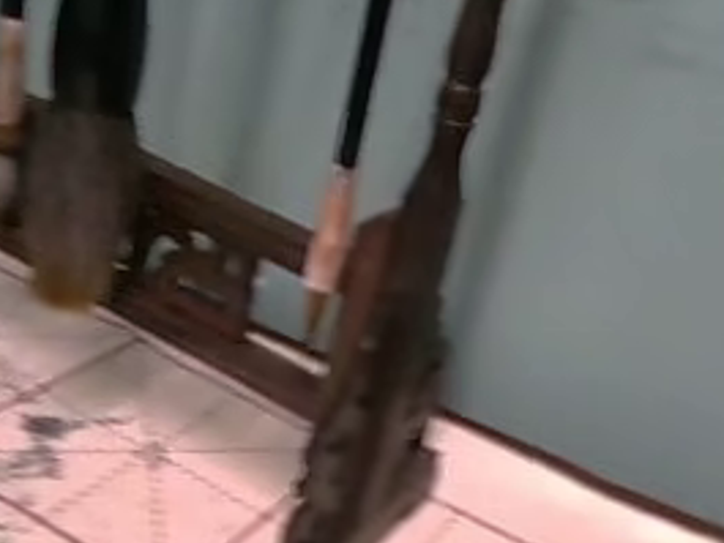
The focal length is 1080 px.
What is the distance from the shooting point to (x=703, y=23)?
1.199 ft

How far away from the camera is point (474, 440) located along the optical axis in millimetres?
427

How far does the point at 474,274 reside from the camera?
432 millimetres

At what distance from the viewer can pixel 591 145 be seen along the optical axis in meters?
0.396

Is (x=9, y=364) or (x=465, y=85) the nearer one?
(x=465, y=85)

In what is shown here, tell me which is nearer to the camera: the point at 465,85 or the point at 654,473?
the point at 465,85

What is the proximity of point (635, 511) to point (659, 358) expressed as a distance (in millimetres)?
60

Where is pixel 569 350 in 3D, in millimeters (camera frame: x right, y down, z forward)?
(83, 32, 424)

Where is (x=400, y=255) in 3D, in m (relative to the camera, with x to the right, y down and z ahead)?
(0.011, -0.004, 0.296)

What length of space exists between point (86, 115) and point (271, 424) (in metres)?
0.146

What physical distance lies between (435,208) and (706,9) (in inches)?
5.72

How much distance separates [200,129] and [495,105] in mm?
134

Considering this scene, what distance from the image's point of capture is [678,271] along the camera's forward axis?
1.299 ft

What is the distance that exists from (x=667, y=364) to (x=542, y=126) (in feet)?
0.343

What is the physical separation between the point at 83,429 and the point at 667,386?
0.217 m

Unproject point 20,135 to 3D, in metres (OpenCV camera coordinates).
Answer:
(-0.104, -0.042, 0.356)

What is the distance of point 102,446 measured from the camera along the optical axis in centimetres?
38.3

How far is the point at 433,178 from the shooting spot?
0.938 feet

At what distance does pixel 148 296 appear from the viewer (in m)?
0.359

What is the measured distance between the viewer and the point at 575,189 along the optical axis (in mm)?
404
